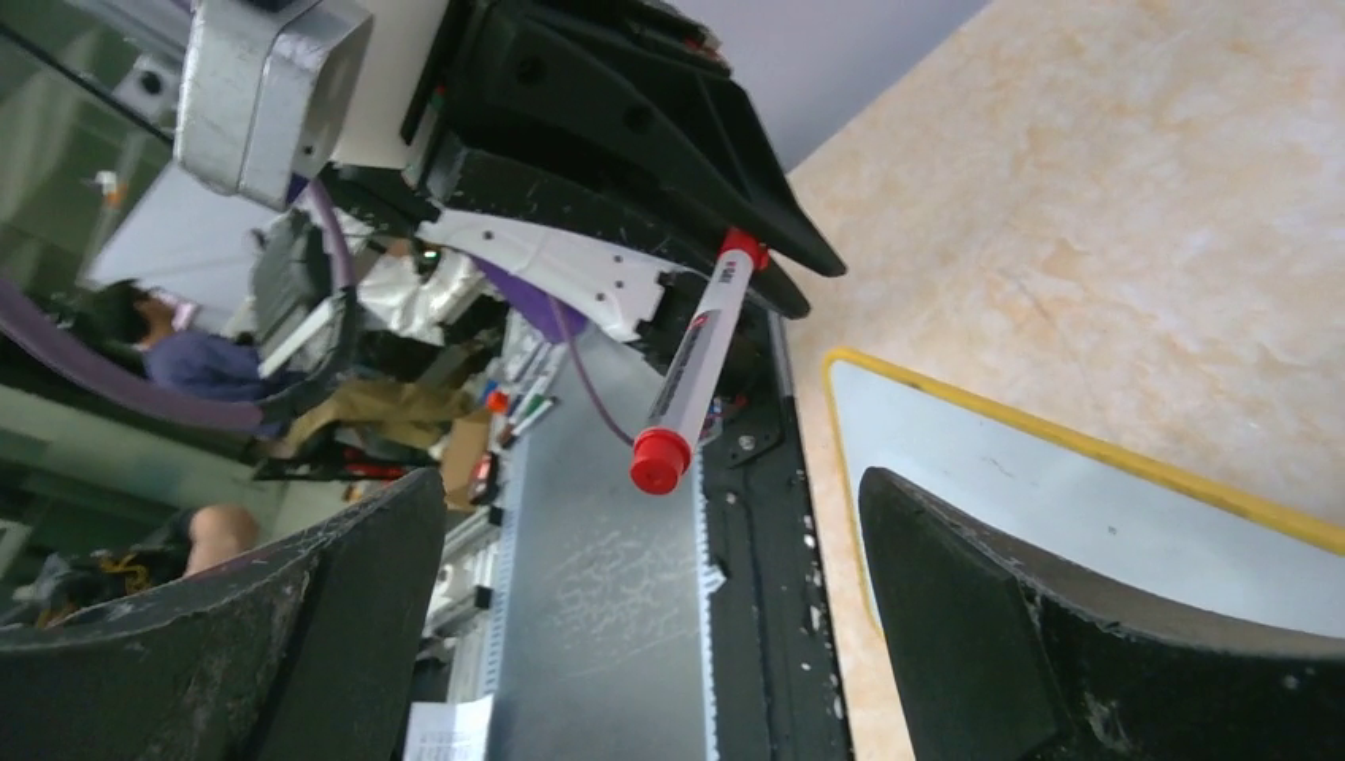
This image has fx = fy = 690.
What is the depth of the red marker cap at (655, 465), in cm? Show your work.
True size ≈ 1.2 cm
Edge pixels: (641, 489), (674, 433)
Size in pixels = √((674 - 641)² + (489 - 433)²) = 65 px
Distance from the camera = focal length · true size / size in pixels = 690 · 1.2 / 65 = 12.7 cm
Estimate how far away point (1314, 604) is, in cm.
18.9
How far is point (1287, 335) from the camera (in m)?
0.362
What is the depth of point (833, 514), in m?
0.543
